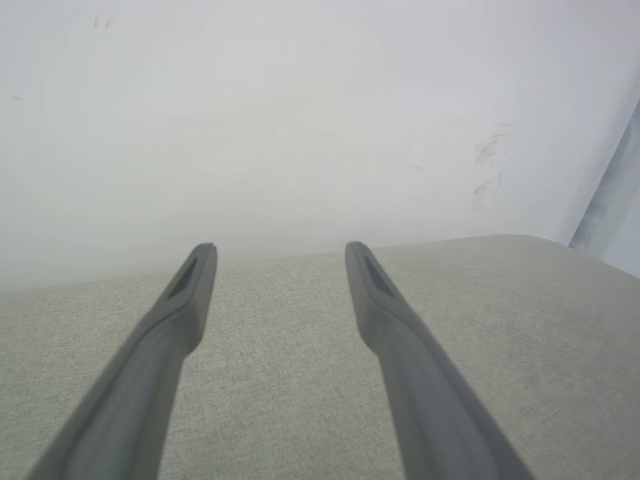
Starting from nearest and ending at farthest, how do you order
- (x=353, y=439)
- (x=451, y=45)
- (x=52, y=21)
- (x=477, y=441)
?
(x=477, y=441) < (x=353, y=439) < (x=52, y=21) < (x=451, y=45)

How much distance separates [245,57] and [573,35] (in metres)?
0.71

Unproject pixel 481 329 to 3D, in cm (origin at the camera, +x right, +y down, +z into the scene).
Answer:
(14.9, 8.3, 31.5)

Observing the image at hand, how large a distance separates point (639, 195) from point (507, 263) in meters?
0.74

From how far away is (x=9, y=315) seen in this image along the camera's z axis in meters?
0.26

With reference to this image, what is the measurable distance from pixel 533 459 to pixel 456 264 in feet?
0.87

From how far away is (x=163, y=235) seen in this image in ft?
1.63

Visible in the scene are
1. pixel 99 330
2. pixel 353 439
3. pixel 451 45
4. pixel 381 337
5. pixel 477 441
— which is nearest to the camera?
pixel 477 441

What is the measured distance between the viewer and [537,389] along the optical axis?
257 mm

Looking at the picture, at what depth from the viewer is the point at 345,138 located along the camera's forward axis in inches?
22.10

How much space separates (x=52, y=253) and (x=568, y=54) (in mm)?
1043

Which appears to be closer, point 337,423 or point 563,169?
point 337,423

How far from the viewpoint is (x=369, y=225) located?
0.67 meters

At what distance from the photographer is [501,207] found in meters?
0.82

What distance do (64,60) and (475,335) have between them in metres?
0.54

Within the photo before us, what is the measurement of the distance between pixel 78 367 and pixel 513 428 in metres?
0.30

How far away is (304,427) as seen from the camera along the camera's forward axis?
20.2 centimetres

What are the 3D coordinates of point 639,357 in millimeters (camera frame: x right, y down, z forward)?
(300, 110, 315)

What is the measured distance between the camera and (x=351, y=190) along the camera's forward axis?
615 millimetres

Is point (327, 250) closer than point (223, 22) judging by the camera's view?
No

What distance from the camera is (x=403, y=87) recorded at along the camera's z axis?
1.855 feet

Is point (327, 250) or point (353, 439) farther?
point (327, 250)

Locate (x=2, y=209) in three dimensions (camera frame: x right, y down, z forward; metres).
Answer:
(-0.423, -0.040, 0.390)
